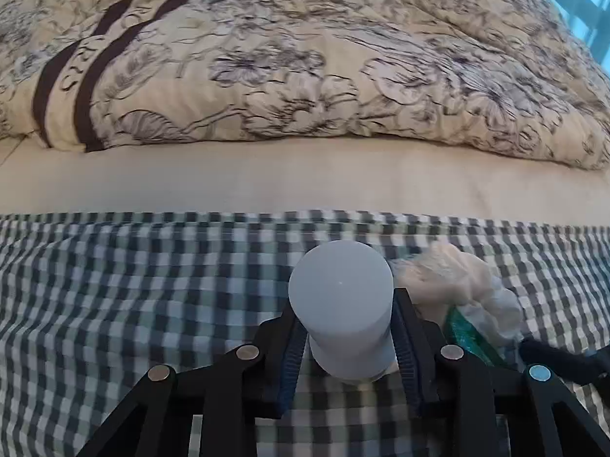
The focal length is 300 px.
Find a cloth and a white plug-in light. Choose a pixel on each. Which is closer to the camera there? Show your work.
Cloth: pixel (341, 441), depth ≈ 12.8 cm
White plug-in light: pixel (341, 285), depth ≈ 8.8 cm
Depths: 8.8 < 12.8
Answer: white plug-in light
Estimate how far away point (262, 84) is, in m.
0.252
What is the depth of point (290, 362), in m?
0.079
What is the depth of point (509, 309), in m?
0.170
